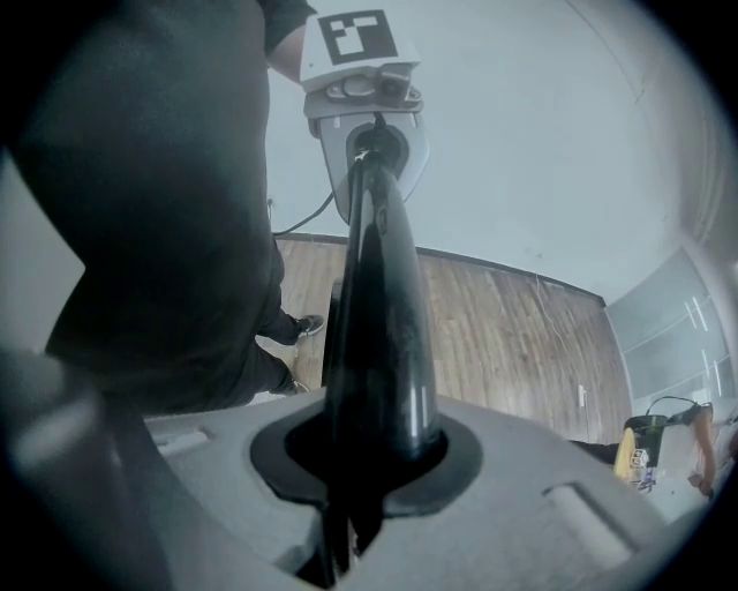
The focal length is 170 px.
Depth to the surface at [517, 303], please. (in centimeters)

It's 140.0 centimeters away.

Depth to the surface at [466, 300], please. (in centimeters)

It's 128.8 centimeters away.

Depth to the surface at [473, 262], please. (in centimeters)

It's 150.7 centimeters away.

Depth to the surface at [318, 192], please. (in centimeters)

It's 98.1 centimeters away.

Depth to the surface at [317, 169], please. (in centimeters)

It's 85.3 centimeters away.

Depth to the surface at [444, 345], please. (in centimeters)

It's 107.1 centimeters away.

